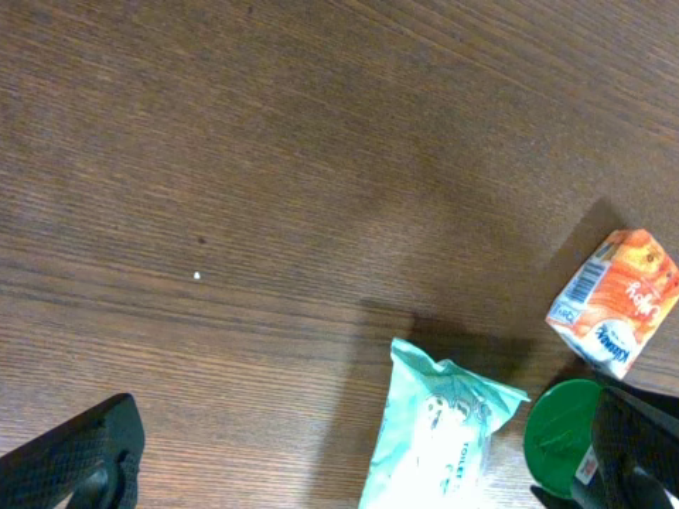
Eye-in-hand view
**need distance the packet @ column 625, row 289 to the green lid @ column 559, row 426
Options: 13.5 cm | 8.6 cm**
8.6 cm

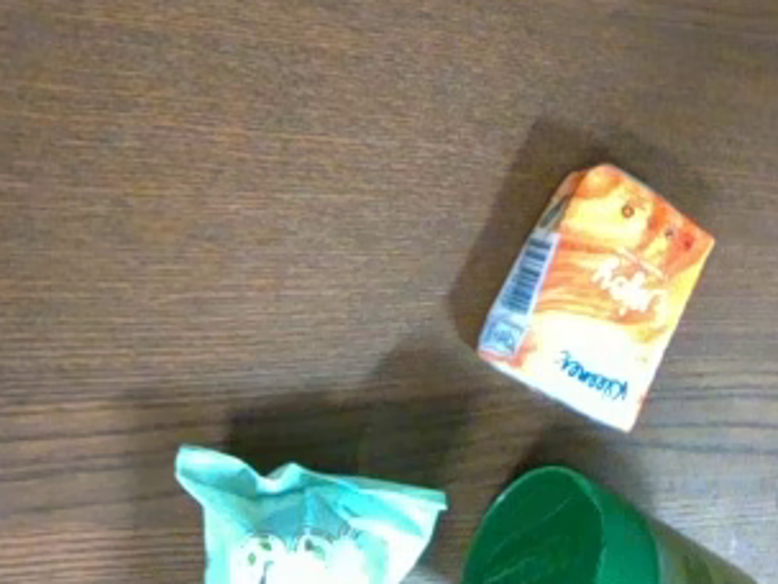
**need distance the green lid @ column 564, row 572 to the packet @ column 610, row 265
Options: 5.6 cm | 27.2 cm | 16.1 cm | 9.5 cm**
9.5 cm

